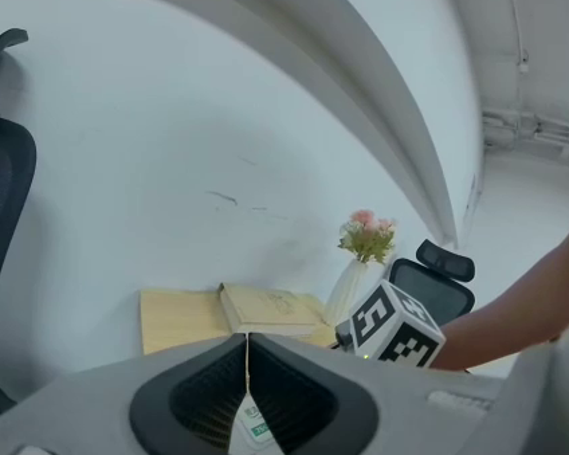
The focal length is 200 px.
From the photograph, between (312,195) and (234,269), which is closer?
(234,269)

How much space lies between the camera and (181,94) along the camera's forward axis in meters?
0.327

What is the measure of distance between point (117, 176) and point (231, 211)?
0.260m

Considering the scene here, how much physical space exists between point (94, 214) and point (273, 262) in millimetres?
473

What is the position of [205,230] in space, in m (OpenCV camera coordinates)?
(-0.181, 0.005, 0.444)

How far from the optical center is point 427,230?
1.568 meters

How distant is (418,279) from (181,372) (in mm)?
1364

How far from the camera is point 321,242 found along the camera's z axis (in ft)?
2.342

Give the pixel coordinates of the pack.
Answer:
[256, 438]

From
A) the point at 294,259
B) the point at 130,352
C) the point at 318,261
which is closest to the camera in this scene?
the point at 130,352

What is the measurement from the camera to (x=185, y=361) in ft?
0.206

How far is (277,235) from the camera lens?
0.580 metres

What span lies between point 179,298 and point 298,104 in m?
0.576

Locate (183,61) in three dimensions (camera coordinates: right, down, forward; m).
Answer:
(-0.187, -0.336, 0.305)

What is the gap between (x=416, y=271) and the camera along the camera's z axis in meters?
1.121

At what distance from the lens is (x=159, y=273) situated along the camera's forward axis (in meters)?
0.401

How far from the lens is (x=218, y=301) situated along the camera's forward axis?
18.58 inches
